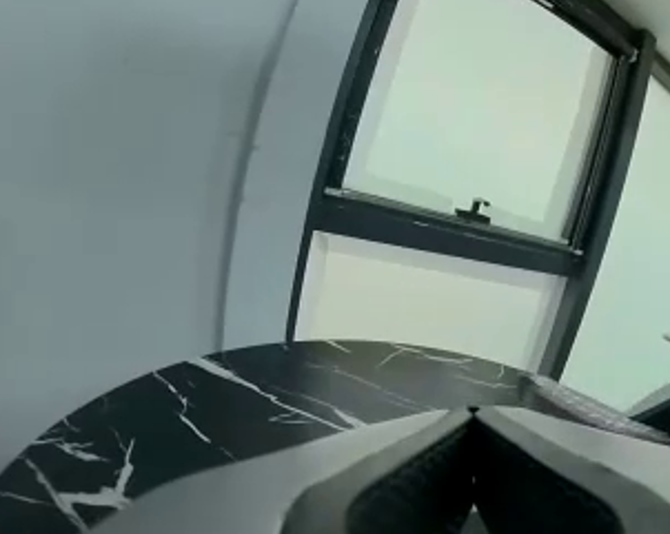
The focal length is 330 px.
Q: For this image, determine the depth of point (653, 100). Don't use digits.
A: Eight hundred sixteen millimetres
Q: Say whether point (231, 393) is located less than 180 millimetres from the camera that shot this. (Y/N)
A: N
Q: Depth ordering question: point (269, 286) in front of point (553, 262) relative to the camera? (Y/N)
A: Y
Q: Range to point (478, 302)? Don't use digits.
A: Nine hundred seventy-three millimetres
